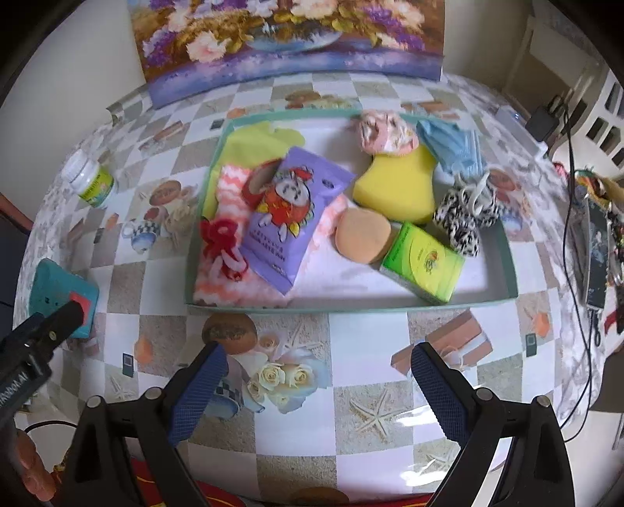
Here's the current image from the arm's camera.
viewer distance to the purple cartoon packet ... 15.6 centimetres
